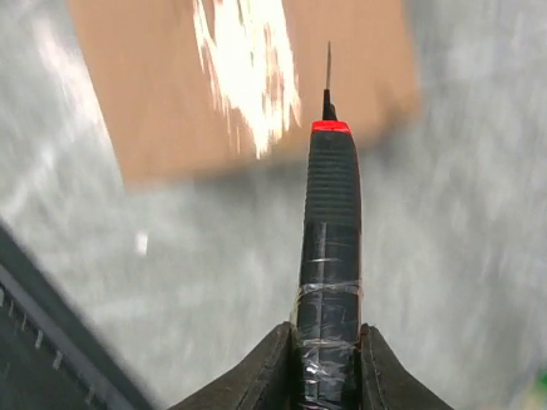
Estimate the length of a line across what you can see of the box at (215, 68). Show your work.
True span ≈ 16.2 cm
Edges: (93, 82), (411, 46)
Span in the image = sqrt((411 - 93)^2 + (82 - 46)^2) = 320 px
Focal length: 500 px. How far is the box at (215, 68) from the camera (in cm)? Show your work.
Distance = focal length * true span / span in the image = 500 * 16.2 / 320 = 25.3 cm
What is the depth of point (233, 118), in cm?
25.5
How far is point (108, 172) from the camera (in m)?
0.35
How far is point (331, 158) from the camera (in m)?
0.15
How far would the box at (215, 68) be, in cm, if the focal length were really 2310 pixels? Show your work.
Distance = focal length * true span / span in the image = 2310 * 16.2 / 320 = 116.9 cm
